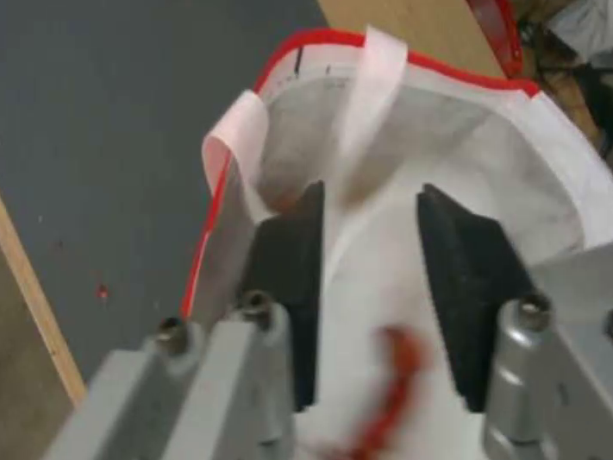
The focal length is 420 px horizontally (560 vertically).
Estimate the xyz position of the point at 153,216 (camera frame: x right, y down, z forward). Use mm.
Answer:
(-157, -11, 443)

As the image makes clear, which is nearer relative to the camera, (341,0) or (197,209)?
(197,209)

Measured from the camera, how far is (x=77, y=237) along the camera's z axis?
0.417 meters

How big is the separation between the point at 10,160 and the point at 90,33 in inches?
5.08

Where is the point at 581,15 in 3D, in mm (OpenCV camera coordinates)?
(1156, -674, 1645)

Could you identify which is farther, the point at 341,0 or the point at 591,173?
the point at 341,0

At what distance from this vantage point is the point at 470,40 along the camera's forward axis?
2.159 ft

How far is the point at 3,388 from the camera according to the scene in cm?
101.6

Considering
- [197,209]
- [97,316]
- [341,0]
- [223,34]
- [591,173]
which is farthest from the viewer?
[341,0]

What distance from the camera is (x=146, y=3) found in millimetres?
491

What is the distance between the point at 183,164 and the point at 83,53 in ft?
0.440

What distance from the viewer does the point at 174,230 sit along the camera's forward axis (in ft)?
1.465

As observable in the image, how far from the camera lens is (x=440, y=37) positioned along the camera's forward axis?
2.085 ft

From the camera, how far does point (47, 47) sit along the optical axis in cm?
44.7

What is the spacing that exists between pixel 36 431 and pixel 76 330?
2.599ft

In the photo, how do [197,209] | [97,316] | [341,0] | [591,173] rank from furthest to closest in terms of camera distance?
[341,0] > [197,209] > [97,316] > [591,173]

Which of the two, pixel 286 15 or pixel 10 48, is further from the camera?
pixel 286 15

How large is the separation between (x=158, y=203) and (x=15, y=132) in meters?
0.138

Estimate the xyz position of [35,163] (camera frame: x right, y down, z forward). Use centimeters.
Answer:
(-26.0, -4.8, 42.0)

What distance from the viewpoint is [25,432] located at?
1010 mm

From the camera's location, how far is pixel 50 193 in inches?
16.50

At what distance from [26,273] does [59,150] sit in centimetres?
9.4

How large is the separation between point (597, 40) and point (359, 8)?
64.51 inches
